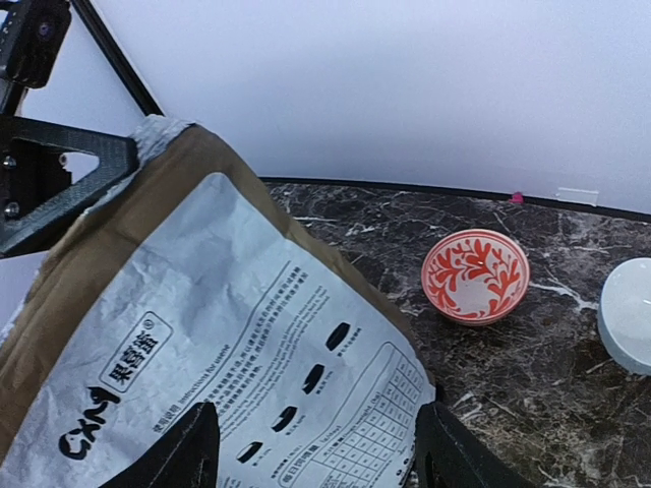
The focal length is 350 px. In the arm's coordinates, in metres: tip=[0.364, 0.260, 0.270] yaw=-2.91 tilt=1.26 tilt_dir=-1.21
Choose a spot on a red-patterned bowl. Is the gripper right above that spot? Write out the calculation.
Red-patterned bowl: pixel (475, 271)
Where the gripper would land: (417, 483)
Error right in the image ≈ 0.104 m
Error up in the image ≈ 0.213 m
Image right, in the arm's axes = (cos(yaw), sin(yaw)) = (cos(-2.91), sin(-2.91)) = (-0.973, -0.230)
Image up, in the arm's axes = (-sin(yaw), cos(yaw)) = (0.230, -0.973)
Move = error right * image right + error up * image up = 0.104 * (-0.973, -0.230) + 0.213 * (0.230, -0.973) = (-0.052, -0.231) m
New position = tip + move = (0.364, 0.260) + (-0.052, -0.231) = (0.312, 0.029) m
Length of the move = sqrt((-0.052)^2 + (-0.231)^2) = 0.237 m
Lined up (within 0.02 m)? 0.237 >= 0.02, so no
